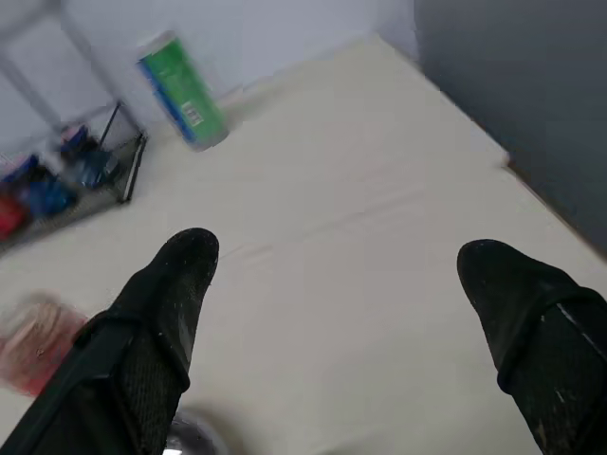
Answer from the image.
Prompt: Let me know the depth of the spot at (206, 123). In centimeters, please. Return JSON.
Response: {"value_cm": 49.1}

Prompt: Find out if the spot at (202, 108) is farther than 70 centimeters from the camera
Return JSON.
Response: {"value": false}

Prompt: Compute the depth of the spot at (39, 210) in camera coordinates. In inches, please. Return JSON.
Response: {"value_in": 21.5}

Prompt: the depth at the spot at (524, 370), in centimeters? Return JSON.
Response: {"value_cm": 7.5}

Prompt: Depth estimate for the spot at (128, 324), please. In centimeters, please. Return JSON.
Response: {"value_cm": 6.5}

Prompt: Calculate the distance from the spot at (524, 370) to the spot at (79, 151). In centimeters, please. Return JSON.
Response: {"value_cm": 59.1}

